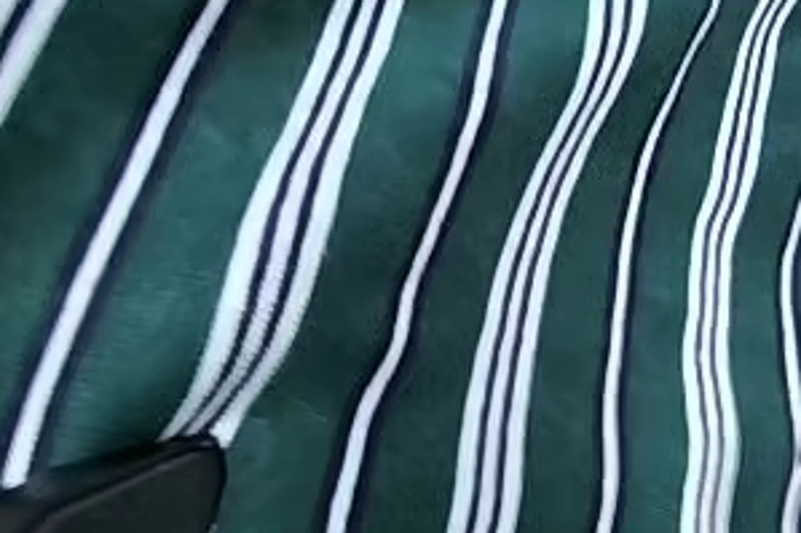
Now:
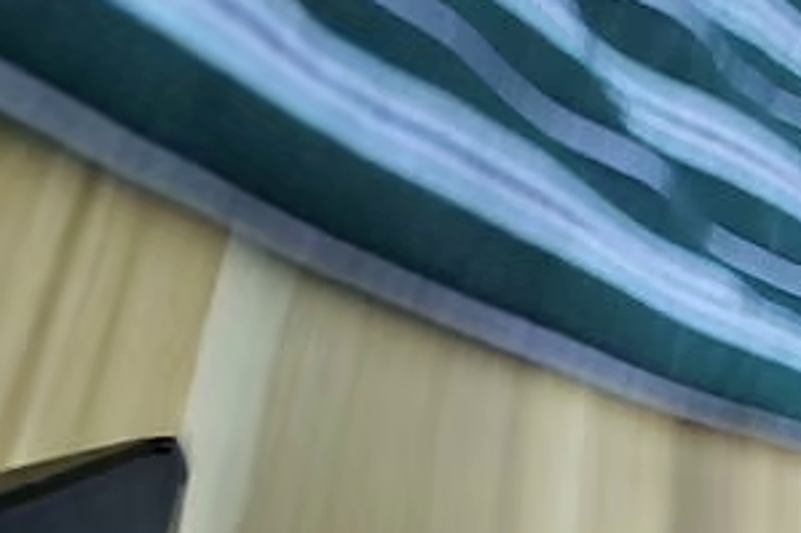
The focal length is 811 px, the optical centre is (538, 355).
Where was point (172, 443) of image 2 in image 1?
on the gripper
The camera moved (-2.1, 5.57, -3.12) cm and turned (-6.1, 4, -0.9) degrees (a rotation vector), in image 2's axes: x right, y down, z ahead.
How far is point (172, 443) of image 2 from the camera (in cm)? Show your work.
Match in image 1: it moves with the camera, so can't triangulate
Depth ≈ 10.0 cm
